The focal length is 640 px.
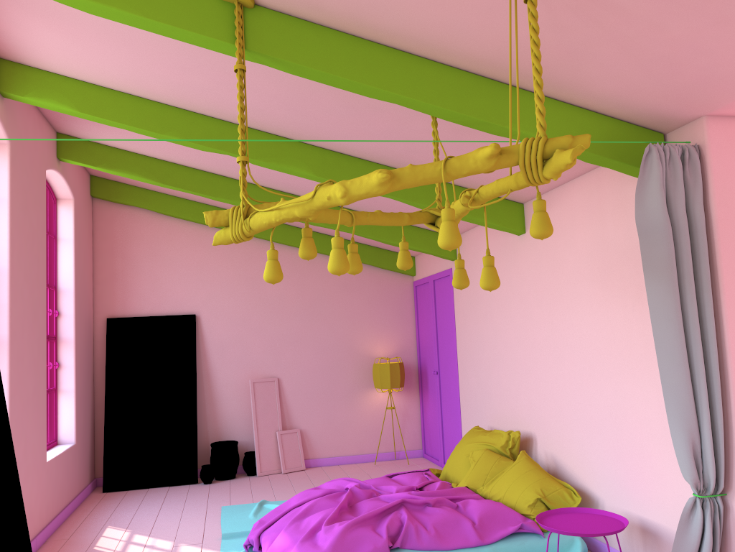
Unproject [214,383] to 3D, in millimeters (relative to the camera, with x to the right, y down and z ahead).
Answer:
(-2111, 1377, 8770)

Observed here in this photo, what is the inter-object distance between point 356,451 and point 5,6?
683cm

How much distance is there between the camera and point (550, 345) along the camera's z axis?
5.56m

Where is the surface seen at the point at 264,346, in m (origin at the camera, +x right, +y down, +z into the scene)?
(-1.45, 0.88, 8.97)

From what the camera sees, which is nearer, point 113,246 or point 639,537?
point 639,537

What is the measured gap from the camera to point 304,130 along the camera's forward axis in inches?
208

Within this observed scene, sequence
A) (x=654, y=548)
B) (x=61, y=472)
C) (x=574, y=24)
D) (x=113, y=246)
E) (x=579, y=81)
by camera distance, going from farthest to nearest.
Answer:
(x=113, y=246) → (x=61, y=472) → (x=654, y=548) → (x=579, y=81) → (x=574, y=24)

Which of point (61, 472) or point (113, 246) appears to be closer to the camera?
point (61, 472)

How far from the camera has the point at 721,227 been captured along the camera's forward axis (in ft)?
12.0

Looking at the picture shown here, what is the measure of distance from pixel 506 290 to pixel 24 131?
4.77 m

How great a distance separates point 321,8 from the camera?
3448 mm

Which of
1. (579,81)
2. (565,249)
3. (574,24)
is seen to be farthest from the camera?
(565,249)

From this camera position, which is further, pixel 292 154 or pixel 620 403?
pixel 292 154

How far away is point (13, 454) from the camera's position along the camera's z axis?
4.03 m

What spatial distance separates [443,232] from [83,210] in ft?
22.3

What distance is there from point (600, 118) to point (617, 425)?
7.20 feet

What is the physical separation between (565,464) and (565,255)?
69.1 inches

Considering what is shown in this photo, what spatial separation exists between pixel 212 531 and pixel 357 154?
3.76 meters

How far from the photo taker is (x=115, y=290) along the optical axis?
861 centimetres

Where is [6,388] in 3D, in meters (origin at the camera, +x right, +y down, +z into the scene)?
(-2.94, 0.85, 5.18)

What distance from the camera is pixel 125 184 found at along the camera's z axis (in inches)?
341

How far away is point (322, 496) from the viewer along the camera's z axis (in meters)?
5.62

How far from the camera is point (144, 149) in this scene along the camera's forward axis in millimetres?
6816
